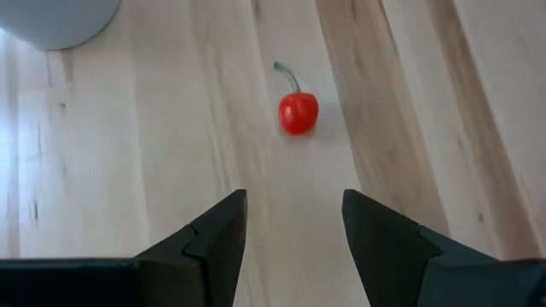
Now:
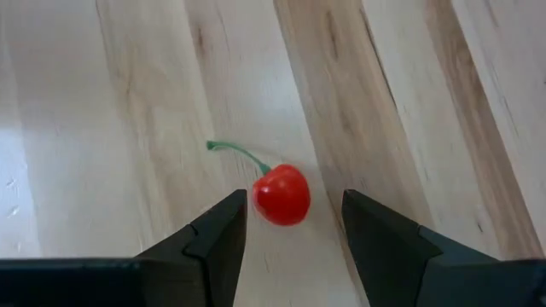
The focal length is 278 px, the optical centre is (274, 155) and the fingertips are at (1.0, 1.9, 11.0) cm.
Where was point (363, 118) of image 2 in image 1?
[372, 60]
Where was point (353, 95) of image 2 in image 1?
[366, 46]
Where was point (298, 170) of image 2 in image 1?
[314, 97]
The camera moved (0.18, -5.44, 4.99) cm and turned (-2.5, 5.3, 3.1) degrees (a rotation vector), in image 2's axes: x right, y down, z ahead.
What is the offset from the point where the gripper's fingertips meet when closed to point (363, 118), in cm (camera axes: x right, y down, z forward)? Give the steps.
In image 1: (372, 60)
Lens distortion: small
With the camera's turn undone = (372, 60) rotated by (2.5, -5.3, -3.1) degrees = (340, 45)
Shift in y = 45 - 118 = -73 px
Pixels from centre = 45 - 155 = -110 px
Depth = (focal length · move down - pixels from centre · move ahead) / shift = (278 · (-5.44) - (-110) · 4.99) / (-73) = (-1512.32 - (-548.9)) / (-73) = -963.42 / (-73) = 13.2 cm
Right of the camera = (x - centre x) · depth / focal length = (363 - 274) · 13.2 / 278 = 4.2 cm
Down from the camera = (y - centre y) · depth / focal length = (118 - 155) · 13.2 / 278 = -1.8 cm
From the fingertips = (right, down, depth) - fingertips = (4.2, -1.8, 13.2) - (1.0, 1.9, 11.0) = (3.2, -3.7, 2.2) cm
Between the fingers? no
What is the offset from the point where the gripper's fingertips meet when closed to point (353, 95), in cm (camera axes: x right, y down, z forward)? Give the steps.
In image 1: (366, 46)
Lens distortion: small
With the camera's turn undone = (366, 46) rotated by (2.5, -5.3, -3.1) degrees = (333, 31)
Shift in y = 31 - 95 = -64 px
Pixels from centre = 31 - 155 = -124 px
Depth = (focal length · move down - pixels from centre · move ahead) / shift = (278 · (-5.44) - (-124) · 4.99) / (-64) = (-1512.32 - (-618.76)) / (-64) = -893.56 / (-64) = 14.0 cm
Right of the camera = (x - centre x) · depth / focal length = (353 - 274) · 14.0 / 278 = 4.0 cm
Down from the camera = (y - centre y) · depth / focal length = (95 - 155) · 14.0 / 278 = -3.0 cm
From the fingertips = (right, down, depth) - fingertips = (4.0, -3.0, 14.0) - (1.0, 1.9, 11.0) = (3.0, -4.9, 3.0) cm
Between the fingers? no
